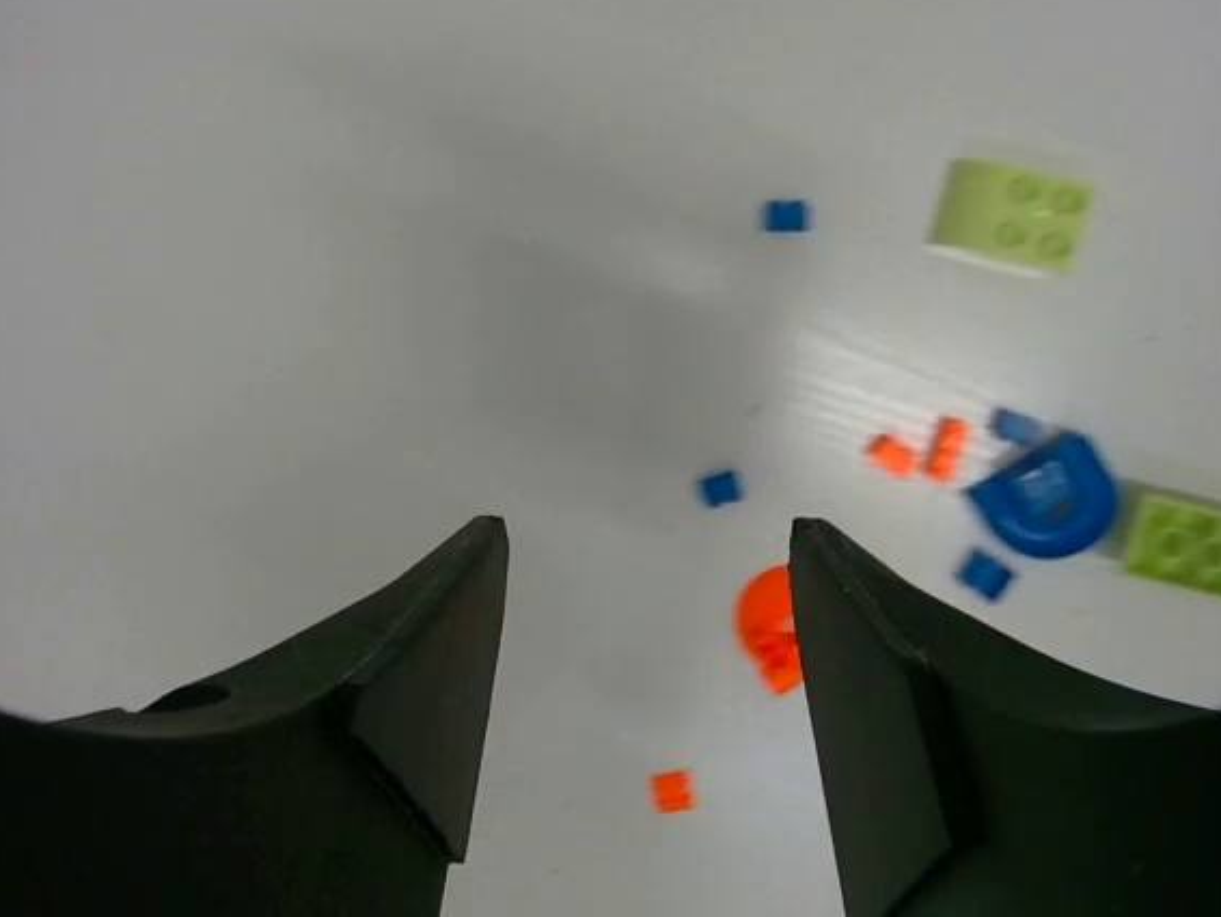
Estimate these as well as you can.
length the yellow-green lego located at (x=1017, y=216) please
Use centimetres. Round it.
5 centimetres
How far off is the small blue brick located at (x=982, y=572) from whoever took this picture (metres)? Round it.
0.33 metres
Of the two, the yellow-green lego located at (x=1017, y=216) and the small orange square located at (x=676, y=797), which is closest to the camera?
The yellow-green lego
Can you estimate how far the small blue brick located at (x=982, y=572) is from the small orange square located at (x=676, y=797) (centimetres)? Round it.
16 centimetres
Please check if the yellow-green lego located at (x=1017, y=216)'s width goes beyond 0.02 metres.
Yes
